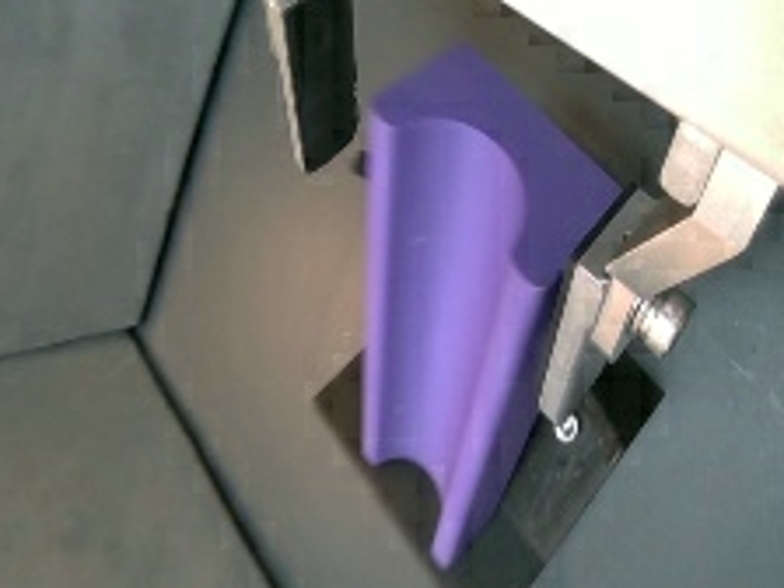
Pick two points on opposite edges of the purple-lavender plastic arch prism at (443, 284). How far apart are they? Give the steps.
Real span ≈ 14.9 cm
Endpoints: (379, 460), (516, 90)
Span in the image = √((516 − 379)² + (460 − 90)²) = 395 px
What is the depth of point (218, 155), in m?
0.35
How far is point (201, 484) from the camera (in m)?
0.38
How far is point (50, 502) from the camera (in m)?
0.37
